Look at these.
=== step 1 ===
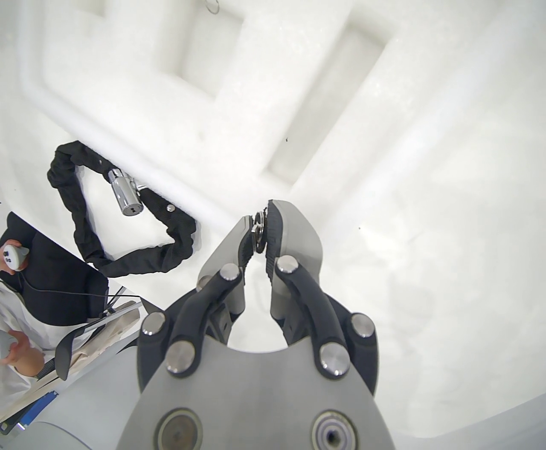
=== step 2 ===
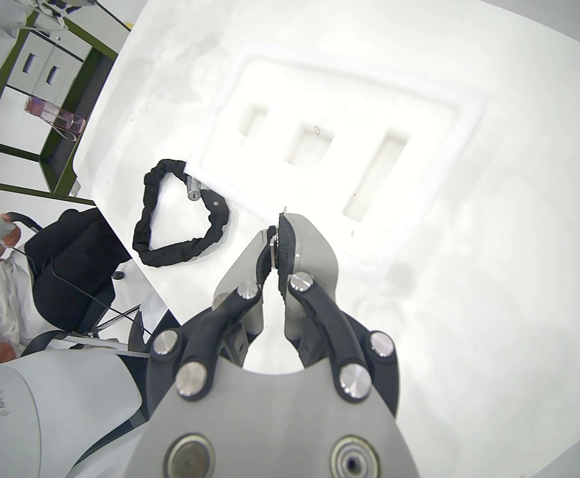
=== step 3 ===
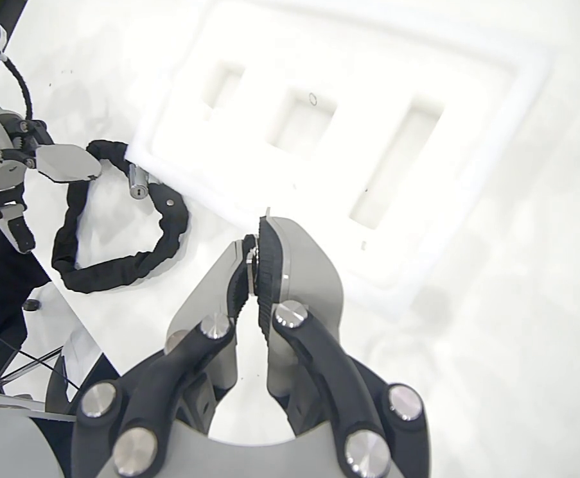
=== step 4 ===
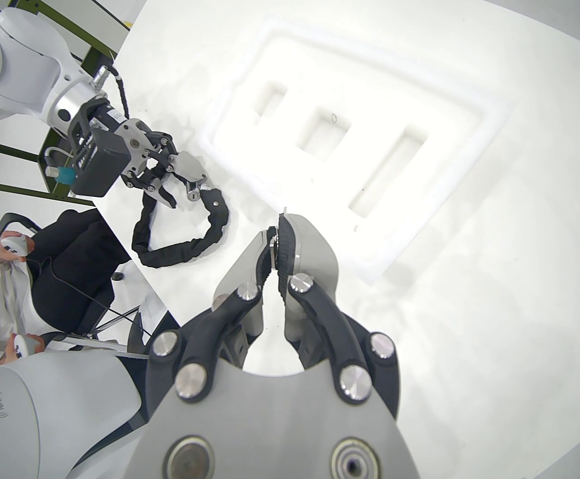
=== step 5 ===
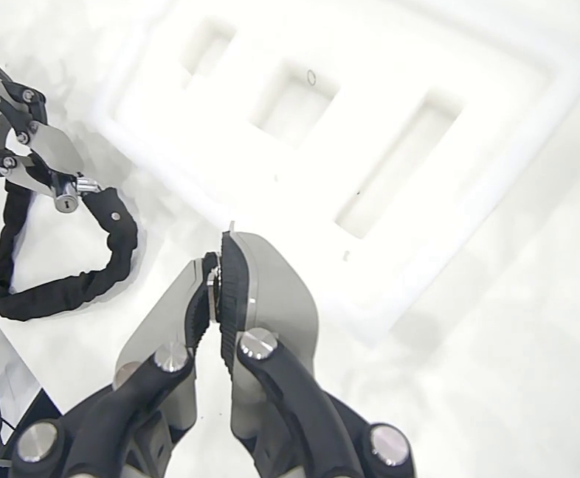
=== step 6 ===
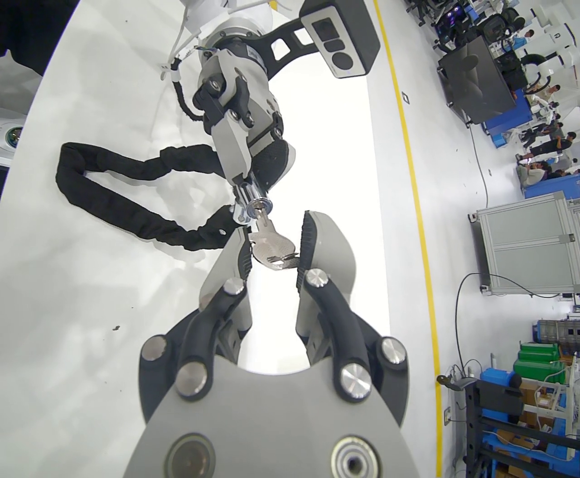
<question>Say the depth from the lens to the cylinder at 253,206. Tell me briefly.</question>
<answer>It's 14.5 cm away.</answer>
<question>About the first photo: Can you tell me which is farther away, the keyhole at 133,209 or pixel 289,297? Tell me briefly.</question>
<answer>The keyhole at 133,209 is further away.</answer>
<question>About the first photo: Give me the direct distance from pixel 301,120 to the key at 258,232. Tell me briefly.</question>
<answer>Estimated: 7.3 cm.</answer>
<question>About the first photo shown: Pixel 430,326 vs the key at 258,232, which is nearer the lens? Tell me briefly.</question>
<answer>The key at 258,232 sits closer.</answer>
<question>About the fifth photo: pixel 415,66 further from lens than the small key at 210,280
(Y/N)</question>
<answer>Y</answer>
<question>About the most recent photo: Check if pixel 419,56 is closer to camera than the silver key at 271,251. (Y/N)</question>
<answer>N</answer>
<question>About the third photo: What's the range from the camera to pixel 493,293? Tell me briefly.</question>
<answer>Approximately 23.7 cm.</answer>
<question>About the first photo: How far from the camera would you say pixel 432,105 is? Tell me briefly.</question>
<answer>9.7 cm.</answer>
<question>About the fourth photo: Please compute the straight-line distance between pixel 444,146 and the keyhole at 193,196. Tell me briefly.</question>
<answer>It comes to 32.4 cm.</answer>
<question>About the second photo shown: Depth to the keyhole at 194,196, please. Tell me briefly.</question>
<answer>33.1 cm from the camera.</answer>
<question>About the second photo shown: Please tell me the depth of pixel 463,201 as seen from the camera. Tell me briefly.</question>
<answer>Its depth is about 21.3 cm.</answer>
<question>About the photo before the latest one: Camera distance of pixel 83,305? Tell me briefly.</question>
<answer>Close to 32.7 cm.</answer>
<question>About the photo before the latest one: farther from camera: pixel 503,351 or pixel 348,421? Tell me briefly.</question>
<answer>The farther one is pixel 503,351.</answer>
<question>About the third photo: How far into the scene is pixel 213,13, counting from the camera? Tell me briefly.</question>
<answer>Roughly 28.6 cm from the viewpoint.</answer>
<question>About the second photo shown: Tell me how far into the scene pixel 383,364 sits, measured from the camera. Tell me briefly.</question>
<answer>I'd estimate 6.5 cm.</answer>
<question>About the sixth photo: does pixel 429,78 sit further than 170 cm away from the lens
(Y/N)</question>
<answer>Y</answer>
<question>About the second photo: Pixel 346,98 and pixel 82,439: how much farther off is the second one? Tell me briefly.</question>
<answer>Close to 4.8 cm.</answer>
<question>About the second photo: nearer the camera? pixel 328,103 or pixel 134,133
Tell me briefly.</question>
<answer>Pixel 328,103.</answer>
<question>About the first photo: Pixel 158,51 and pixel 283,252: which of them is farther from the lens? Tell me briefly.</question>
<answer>That would be pixel 158,51.</answer>
